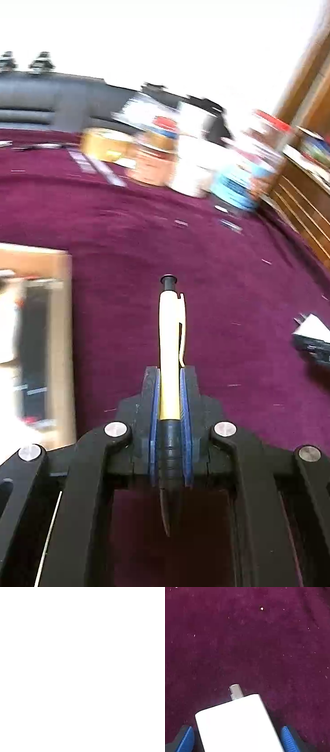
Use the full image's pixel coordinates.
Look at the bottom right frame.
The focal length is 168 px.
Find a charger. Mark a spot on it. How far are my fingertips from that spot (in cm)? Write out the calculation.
Where the fingertips would meet: pixel (238, 730), depth ≈ 12.9 cm
Charger: pixel (242, 745), depth ≈ 9.5 cm
Ahead = object depth - fingertip depth = 9.5 - 12.9 = -3.4 cm
Right of the fingertips ≈ 0.2 cm
Down from the fingertips ≈ 0.0 cm
Total distance = √(ahead² + right² + down²) = √((-3.4)² + 0.2² + 0.0²) = 3.4 cm
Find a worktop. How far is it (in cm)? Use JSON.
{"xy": [217, 642], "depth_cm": 16.9}
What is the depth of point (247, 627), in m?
0.180
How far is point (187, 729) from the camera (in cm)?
10.4
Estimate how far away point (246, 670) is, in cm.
15.1
